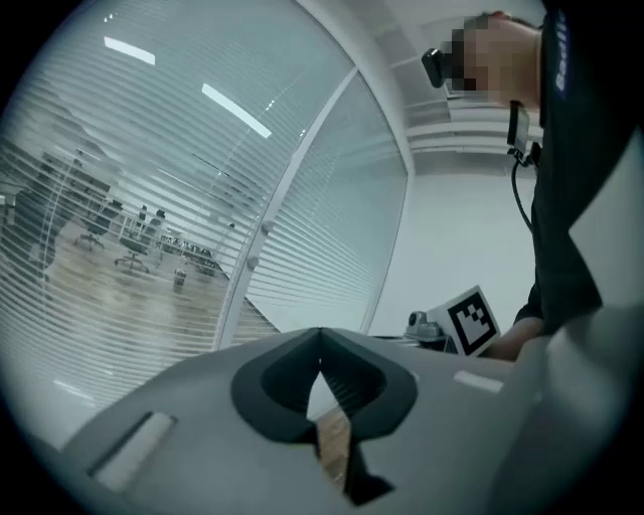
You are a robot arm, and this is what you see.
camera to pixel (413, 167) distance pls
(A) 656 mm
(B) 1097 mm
B
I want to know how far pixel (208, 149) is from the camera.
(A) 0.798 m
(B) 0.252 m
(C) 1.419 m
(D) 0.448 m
B
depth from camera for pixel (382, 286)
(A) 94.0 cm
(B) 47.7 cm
A
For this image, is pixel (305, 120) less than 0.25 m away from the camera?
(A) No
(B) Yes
A
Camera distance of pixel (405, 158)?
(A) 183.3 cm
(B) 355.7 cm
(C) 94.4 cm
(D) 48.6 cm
C
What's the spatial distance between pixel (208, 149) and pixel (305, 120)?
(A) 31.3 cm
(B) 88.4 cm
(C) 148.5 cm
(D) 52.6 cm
A
